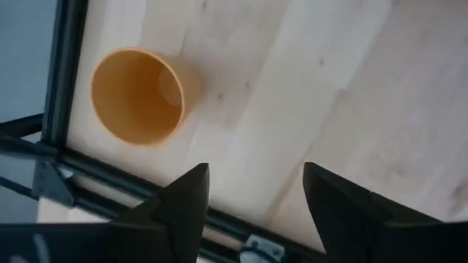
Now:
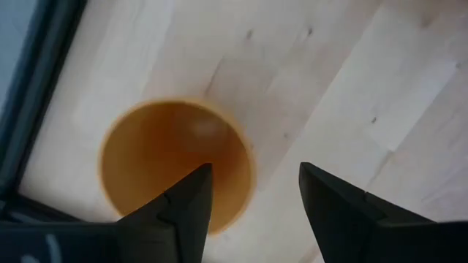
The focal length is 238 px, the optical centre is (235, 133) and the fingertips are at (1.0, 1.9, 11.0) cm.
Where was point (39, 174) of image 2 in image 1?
[76, 130]
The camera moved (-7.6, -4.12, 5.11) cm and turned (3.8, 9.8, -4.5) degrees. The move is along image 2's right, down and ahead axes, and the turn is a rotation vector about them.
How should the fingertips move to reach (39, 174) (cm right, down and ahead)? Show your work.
In image 1: (76, 130)
Lens distortion: small
With the camera's turn undone = (76, 130) rotated by (-3.8, -9.8, 4.5) degrees = (9, 130)
Disparity in y = 130 − 174 = -44 px
Pixels from centre = 130 − 133 = -3 px
Depth = (focal length × move down − pixels from centre × move ahead) / disparity = (238 × (-4.12) − (-3) × 5.11) / (-44) = (-980.56 − (-15.33)) / (-44) = -965.23 / (-44) = 21.9 cm
Right of the camera ≈ -18.4 cm
Down from the camera ≈ 3.8 cm
Offset = (right, down, depth) − fingertips = (-18.4, 3.8, 21.9) − (1.0, 1.9, 11.0) = (-19.4, 1.9, 10.9) cm
Would the fingertips close on that exact spot? no
